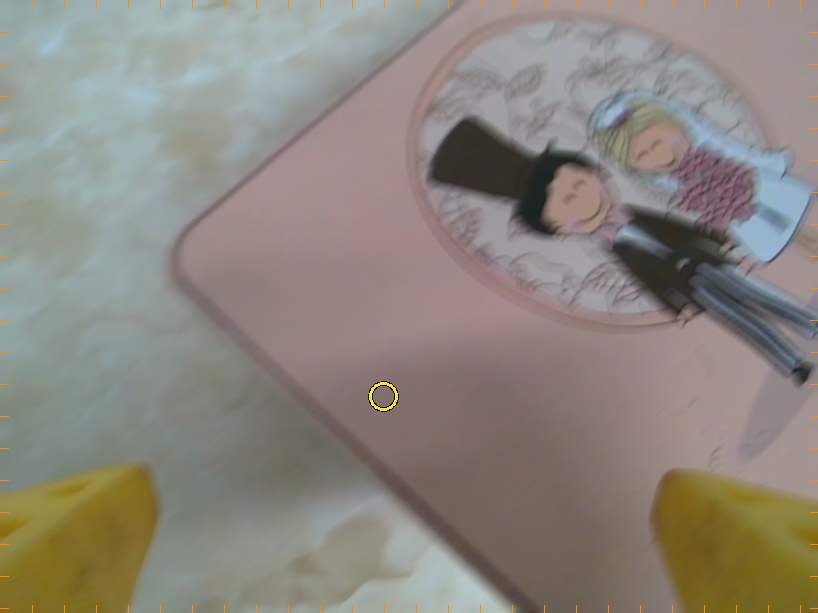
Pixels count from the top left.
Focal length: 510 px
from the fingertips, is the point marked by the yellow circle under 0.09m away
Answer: yes
